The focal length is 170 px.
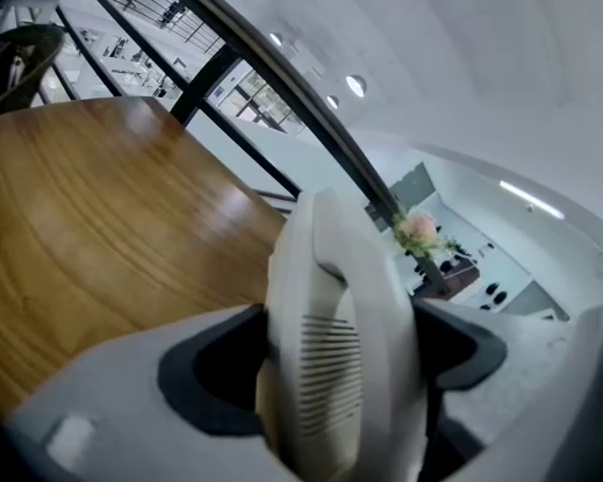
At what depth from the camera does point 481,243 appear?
2406 millimetres

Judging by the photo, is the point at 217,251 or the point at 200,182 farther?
the point at 200,182

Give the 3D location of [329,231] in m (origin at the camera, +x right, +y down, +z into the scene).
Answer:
(0.014, -0.005, 0.089)

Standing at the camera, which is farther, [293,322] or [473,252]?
[473,252]

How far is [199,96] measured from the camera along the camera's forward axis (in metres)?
0.395

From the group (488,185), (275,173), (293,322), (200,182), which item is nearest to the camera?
(293,322)

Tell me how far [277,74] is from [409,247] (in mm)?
629

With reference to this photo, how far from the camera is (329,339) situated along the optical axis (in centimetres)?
8.6

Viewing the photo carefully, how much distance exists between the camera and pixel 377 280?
6.9cm

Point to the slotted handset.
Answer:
(334, 360)

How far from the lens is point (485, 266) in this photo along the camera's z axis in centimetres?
220.8

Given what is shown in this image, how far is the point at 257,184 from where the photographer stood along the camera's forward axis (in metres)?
2.087

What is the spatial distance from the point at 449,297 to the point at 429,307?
1.585 metres

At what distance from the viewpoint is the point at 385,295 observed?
0.217 ft

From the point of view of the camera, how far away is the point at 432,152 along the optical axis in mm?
2072

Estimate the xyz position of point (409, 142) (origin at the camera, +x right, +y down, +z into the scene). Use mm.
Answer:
(1973, -1831, 2550)

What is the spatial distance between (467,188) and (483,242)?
132.2cm

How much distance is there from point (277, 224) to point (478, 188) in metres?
4.504
